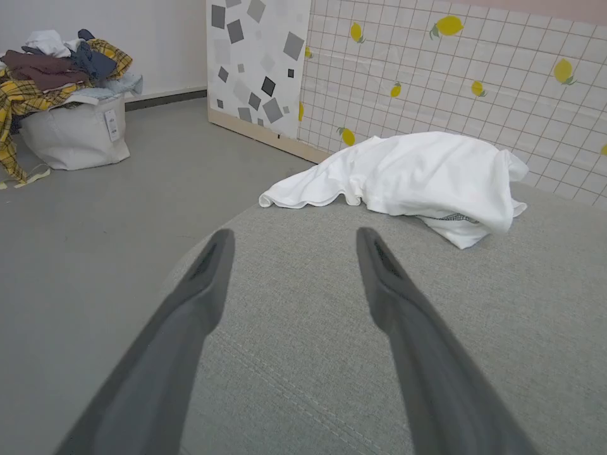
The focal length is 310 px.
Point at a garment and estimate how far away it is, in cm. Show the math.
Position in the image: (52, 71)
Edges: (42, 90), (46, 55)
Span in pixels = √((46 - 42)² + (90 - 55)²) = 35 px
Actual span ≈ 10.3 cm
Depth = focal length · actual span / span in pixels = 310 · 10.3 / 35 = 91.2 cm
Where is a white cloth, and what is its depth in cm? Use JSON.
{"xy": [432, 175], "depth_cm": 32.8}
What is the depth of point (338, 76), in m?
1.075
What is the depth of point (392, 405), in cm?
20.4
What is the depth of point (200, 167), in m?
1.238
